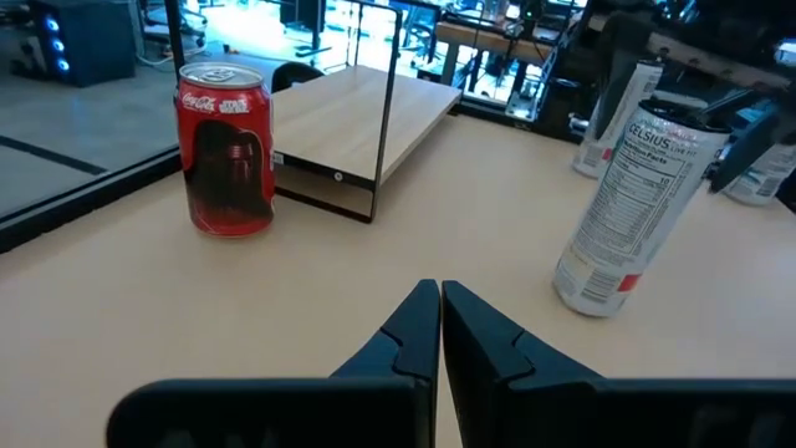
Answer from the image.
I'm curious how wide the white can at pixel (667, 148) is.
In reality, the white can at pixel (667, 148) is 2.1 inches wide.
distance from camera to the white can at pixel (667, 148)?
The picture puts the white can at pixel (667, 148) at a depth of 9.6 inches.
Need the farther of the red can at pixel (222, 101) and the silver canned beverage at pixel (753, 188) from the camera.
Between the red can at pixel (222, 101) and the silver canned beverage at pixel (753, 188), the more distant from the lens is the silver canned beverage.
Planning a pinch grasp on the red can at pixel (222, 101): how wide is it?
The real width of the red can at pixel (222, 101) is roughly 2.4 inches.
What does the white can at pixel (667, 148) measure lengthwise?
Taking its longest dimension, the white can at pixel (667, 148) measures about 6.1 inches.
